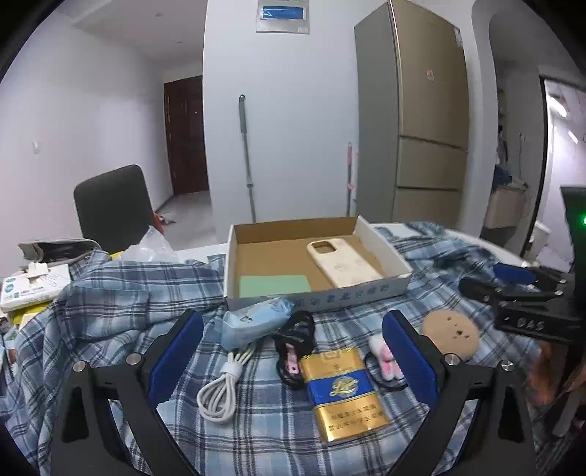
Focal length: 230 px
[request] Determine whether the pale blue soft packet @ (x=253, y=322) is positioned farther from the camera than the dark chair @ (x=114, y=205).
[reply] No
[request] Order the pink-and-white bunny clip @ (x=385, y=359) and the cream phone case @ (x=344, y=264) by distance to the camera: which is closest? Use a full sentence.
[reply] Measured from the camera, the closer of the pink-and-white bunny clip @ (x=385, y=359) and the cream phone case @ (x=344, y=264) is the pink-and-white bunny clip.
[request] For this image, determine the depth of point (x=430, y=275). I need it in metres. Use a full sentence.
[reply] Measured from the camera, point (x=430, y=275) is 0.317 metres away.
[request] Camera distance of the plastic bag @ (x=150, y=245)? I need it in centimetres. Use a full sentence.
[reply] From where the picture was taken, the plastic bag @ (x=150, y=245) is about 33.6 centimetres away.
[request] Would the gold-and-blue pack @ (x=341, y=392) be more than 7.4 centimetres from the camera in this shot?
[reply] Yes
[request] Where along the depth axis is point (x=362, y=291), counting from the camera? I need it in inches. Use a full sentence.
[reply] The distance between the lens and point (x=362, y=291) is 10.3 inches.
